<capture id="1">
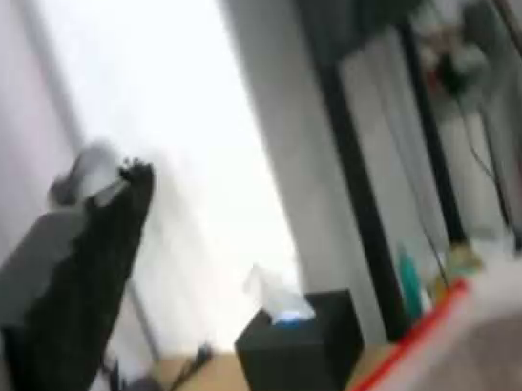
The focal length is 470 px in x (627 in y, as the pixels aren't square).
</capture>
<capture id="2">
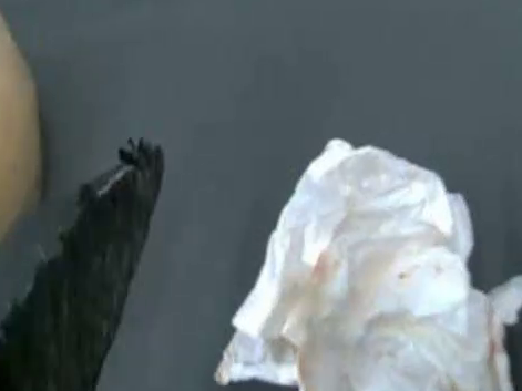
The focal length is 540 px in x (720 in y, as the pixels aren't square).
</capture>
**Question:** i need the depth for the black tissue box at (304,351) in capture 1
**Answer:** roughly 79.0 cm

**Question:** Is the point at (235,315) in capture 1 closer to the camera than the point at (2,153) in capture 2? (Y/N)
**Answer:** N

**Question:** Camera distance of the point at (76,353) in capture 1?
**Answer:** roughly 8.9 cm

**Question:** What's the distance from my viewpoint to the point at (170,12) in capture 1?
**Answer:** roughly 93.0 cm

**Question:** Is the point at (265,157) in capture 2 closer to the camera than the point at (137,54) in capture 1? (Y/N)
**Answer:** Y

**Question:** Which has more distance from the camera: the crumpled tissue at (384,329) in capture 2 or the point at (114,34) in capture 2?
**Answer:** the point at (114,34) in capture 2

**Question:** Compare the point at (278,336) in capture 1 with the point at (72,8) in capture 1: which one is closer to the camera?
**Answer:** the point at (278,336) in capture 1

